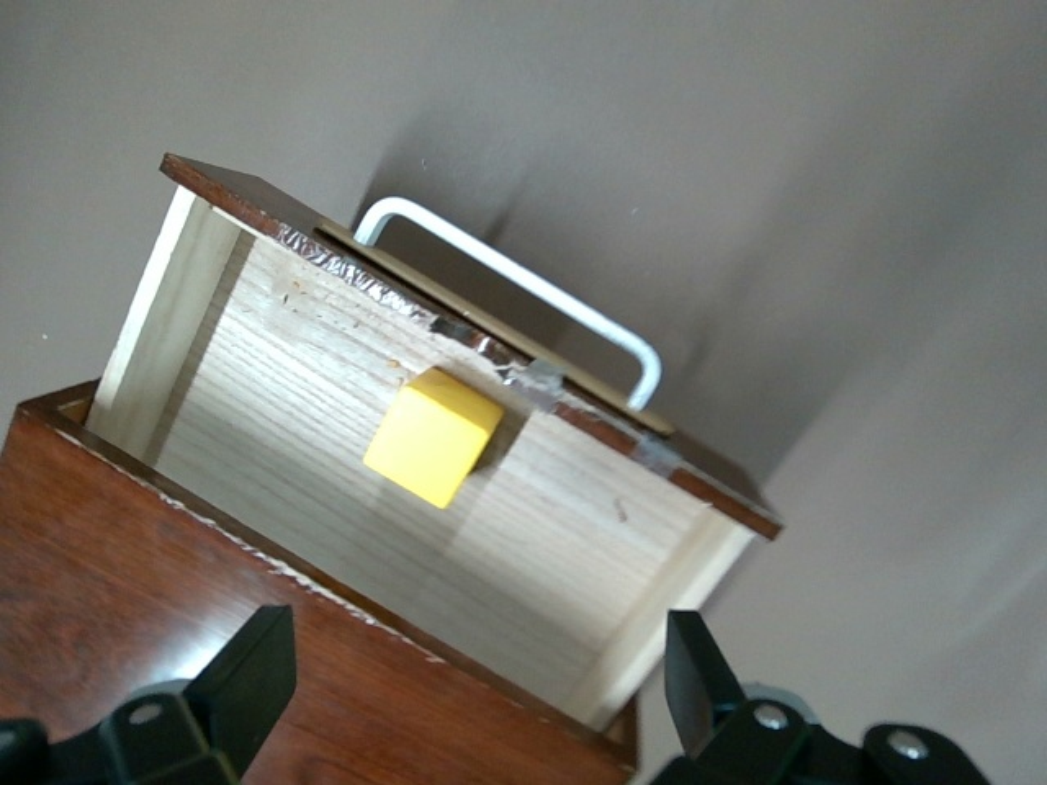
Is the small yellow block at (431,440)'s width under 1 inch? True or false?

False

